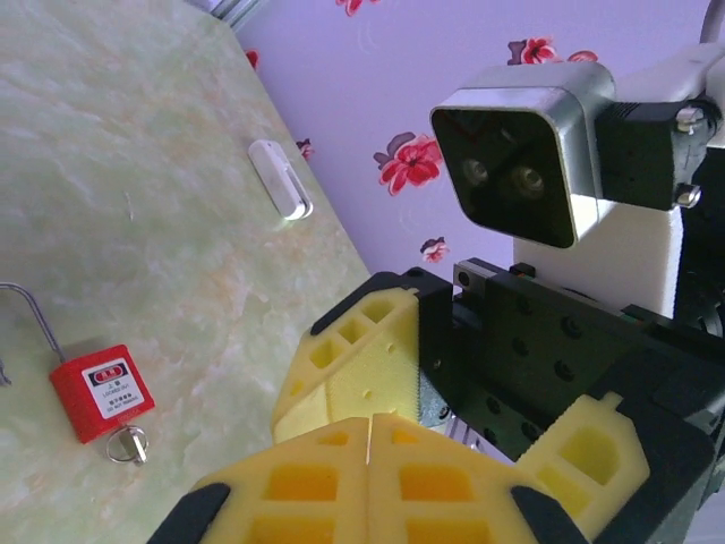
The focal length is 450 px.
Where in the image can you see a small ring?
(128, 445)

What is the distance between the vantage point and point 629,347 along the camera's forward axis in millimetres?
115

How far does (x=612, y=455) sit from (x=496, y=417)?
71 mm

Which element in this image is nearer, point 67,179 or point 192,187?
point 67,179

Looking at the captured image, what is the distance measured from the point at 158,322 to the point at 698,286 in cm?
32.2

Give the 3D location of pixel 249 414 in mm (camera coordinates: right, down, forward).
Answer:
(-92, 116, 360)

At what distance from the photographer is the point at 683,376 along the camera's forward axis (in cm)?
10.0

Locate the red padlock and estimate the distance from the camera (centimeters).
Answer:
(100, 391), 25.0 centimeters

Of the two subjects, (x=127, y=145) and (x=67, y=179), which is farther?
(x=127, y=145)

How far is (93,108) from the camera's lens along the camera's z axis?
0.375 meters

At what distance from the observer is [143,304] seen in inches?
12.83

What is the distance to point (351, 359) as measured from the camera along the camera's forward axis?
0.456ft

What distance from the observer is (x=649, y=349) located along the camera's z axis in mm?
109

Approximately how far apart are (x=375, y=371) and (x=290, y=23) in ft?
2.332

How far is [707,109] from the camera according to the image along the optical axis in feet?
0.318

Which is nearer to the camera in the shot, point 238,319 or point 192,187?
point 238,319

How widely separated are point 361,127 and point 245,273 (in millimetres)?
361

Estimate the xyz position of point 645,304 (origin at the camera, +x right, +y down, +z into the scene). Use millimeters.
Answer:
(83, 10, 130)

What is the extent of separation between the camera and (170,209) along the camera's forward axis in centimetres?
39.6
